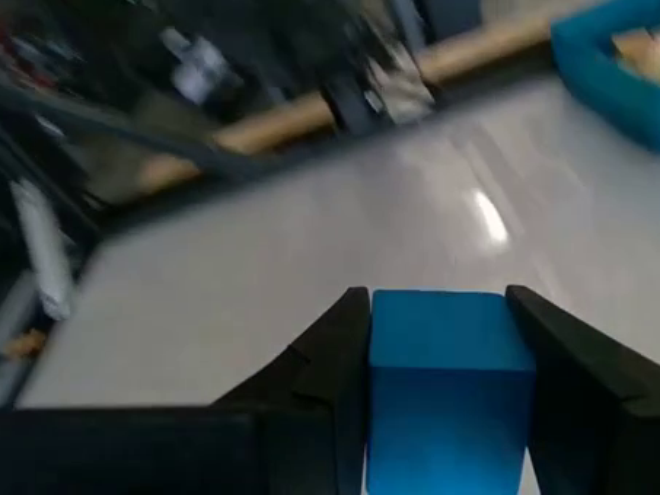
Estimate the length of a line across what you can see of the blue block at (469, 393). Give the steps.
Actual size ≈ 2.7 cm
Endpoints: (372, 392), (532, 395)
Size in pixels = √((532 − 372)² + (395 − 392)²) = 160 px
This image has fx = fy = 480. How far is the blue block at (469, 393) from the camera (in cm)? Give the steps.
Depth = focal length × actual size / size in pixels = 480 × 2.7 / 160 = 8.1 cm
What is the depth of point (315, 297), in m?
0.387
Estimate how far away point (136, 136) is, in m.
0.522
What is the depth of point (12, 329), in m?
0.511
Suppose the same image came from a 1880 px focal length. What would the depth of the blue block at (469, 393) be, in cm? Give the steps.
Depth = focal length × actual size / size in pixels = 1880 × 2.7 / 160 = 31.7 cm
